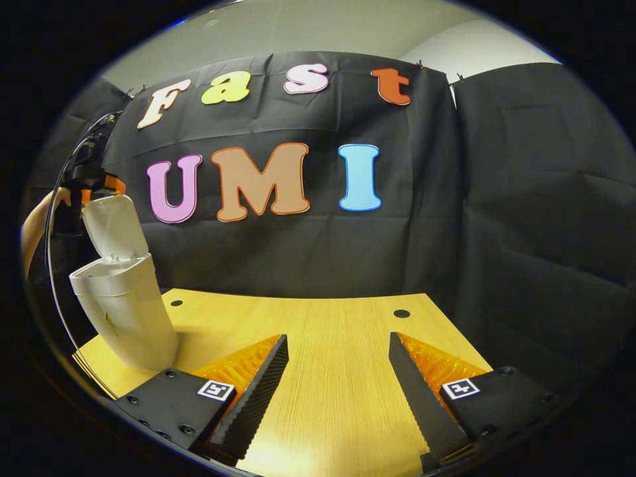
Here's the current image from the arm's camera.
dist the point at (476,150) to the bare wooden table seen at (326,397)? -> roughly 43.4 in
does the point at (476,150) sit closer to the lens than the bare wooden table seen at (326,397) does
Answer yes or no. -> no
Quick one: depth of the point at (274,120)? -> roughly 29.7 in
